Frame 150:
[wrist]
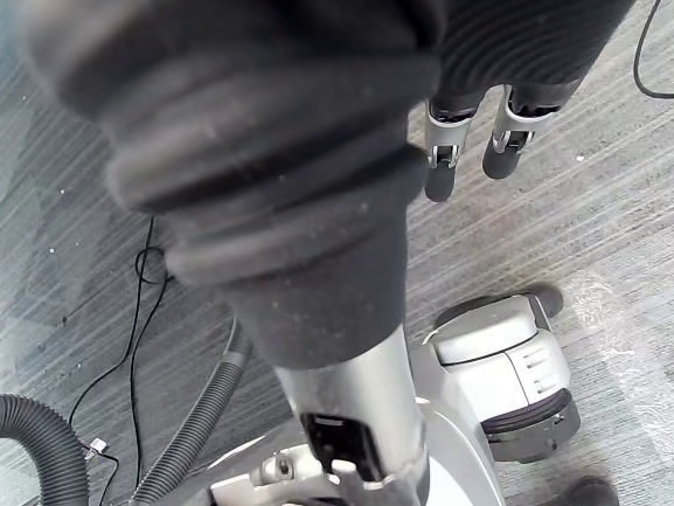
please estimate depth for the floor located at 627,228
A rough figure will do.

52 centimetres.

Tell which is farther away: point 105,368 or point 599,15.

Point 105,368.

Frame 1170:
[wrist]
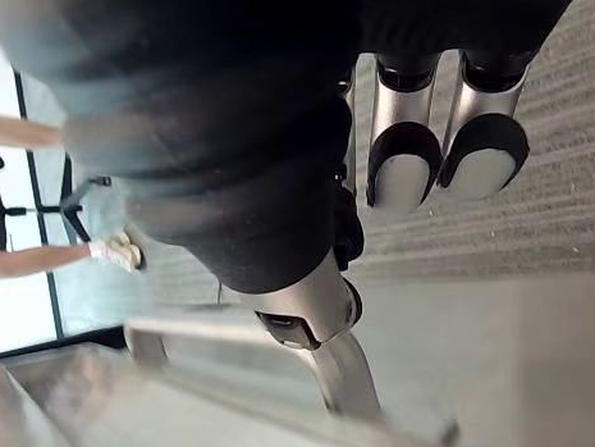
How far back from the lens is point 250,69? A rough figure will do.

5 centimetres.

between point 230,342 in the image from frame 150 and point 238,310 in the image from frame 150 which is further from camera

Point 230,342 in the image from frame 150.

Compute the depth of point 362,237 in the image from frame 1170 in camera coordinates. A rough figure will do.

14 centimetres.

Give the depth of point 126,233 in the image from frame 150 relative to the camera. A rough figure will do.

88 centimetres.

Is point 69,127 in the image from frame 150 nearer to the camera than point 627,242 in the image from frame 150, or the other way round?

Point 627,242 in the image from frame 150.

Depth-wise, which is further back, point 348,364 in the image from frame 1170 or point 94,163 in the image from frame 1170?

Point 348,364 in the image from frame 1170.

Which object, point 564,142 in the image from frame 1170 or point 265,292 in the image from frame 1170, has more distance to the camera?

Point 564,142 in the image from frame 1170.

